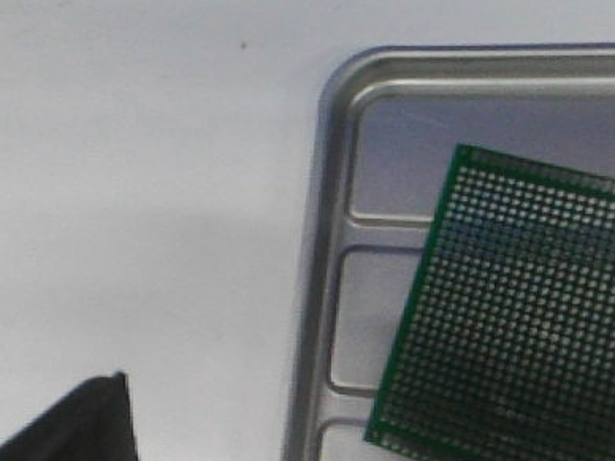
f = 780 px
Next: depth of the point at (87, 95) minus depth of the tray near (317, 325). Answer in a sentence.
Answer:
Along the viewing axis, the point at (87, 95) lies beyond the tray near (317, 325) by 1.8 inches.
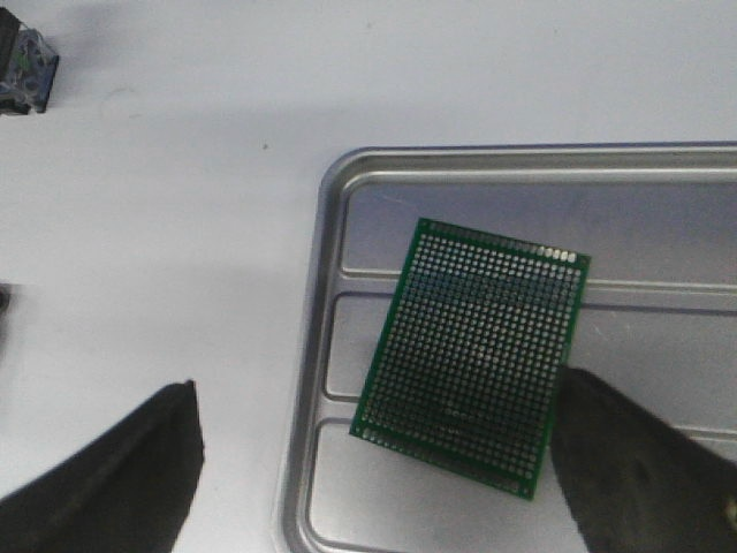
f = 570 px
Next: depth of the point at (109, 168) minus depth of the tray near (302, 380). Answer in a sentence.
Answer:
Along the viewing axis, the point at (109, 168) lies beyond the tray near (302, 380) by 2.1 inches.
